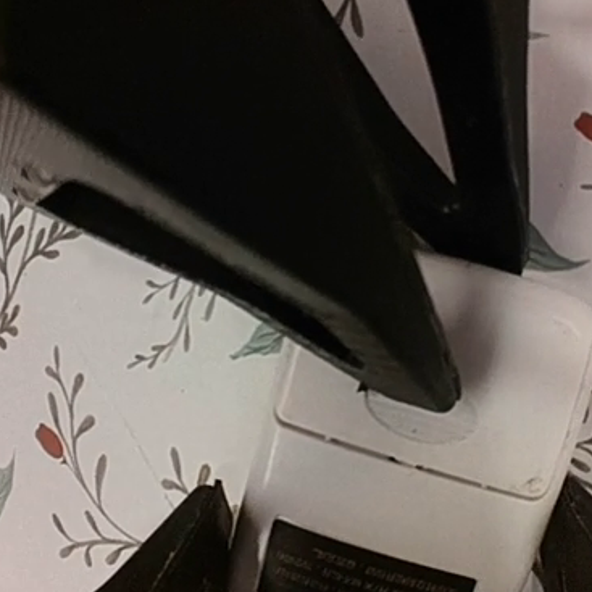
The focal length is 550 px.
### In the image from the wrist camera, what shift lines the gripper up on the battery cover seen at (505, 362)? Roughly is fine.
2 cm right / 3 cm up

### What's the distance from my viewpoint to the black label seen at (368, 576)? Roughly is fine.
8 cm

